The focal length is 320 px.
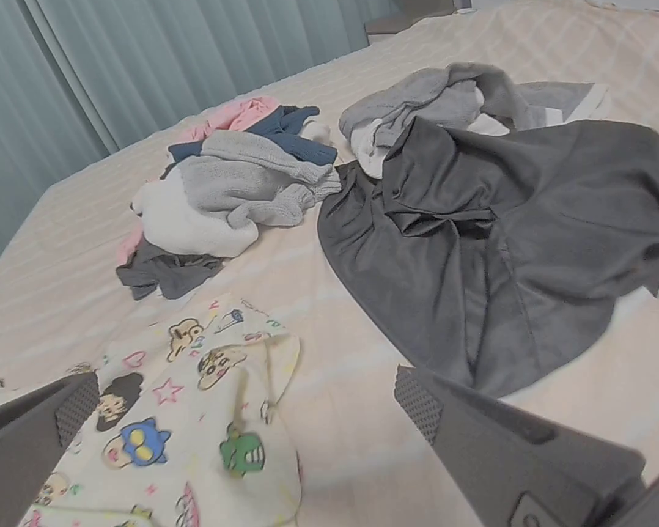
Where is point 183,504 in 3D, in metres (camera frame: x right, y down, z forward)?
(-0.095, 0.186, 0.195)

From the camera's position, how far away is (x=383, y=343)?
272 mm

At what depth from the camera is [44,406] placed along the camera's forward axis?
52 millimetres

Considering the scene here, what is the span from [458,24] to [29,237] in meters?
1.425

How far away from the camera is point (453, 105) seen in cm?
38.4

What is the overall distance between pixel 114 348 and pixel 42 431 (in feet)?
1.029

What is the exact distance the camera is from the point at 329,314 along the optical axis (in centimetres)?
30.2

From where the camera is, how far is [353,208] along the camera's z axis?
0.392m

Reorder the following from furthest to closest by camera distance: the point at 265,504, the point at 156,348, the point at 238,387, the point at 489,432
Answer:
the point at 156,348 > the point at 238,387 > the point at 265,504 > the point at 489,432

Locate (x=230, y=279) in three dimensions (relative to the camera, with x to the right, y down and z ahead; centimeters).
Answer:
(-11.2, 2.0, 35.5)

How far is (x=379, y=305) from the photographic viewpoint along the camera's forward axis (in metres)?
0.293

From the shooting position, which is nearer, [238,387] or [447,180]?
[238,387]

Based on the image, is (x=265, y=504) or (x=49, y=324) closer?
(x=265, y=504)

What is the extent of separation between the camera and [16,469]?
0.130 ft

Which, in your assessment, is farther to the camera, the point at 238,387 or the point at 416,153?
the point at 416,153

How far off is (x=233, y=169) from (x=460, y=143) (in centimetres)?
26.9

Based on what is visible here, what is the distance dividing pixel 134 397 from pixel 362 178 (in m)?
0.370

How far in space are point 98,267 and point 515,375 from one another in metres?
0.552

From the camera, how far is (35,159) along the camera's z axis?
3.075 ft

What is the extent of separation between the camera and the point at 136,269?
376 mm

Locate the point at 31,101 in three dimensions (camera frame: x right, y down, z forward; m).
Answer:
(-1.178, -0.640, 0.795)

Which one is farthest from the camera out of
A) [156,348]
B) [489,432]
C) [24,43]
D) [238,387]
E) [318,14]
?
[318,14]

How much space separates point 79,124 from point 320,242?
4.234ft
